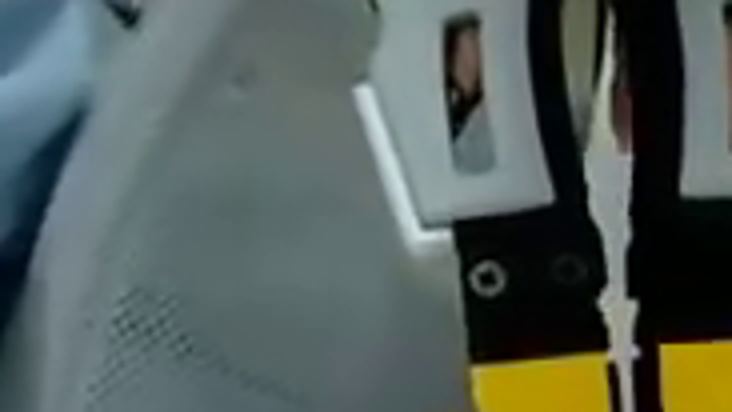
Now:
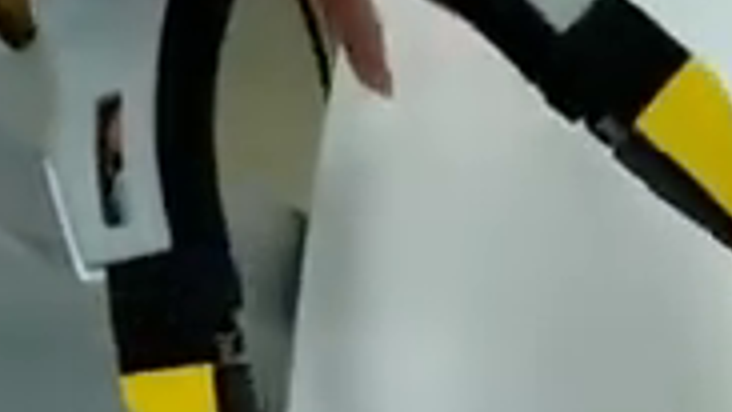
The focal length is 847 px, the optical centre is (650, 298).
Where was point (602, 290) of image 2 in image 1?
out of view
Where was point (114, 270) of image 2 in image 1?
moved
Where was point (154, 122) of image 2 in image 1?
moved
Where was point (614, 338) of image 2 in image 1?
out of view
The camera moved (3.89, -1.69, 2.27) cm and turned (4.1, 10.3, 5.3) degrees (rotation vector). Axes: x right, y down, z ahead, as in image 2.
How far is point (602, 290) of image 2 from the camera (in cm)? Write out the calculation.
Match in image 1: out of view, so can't triangulate
Depth ≈ 26.3 cm
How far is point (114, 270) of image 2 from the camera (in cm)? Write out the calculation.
Match in image 1: it moved, so can't triangulate
Depth ≈ 14.0 cm
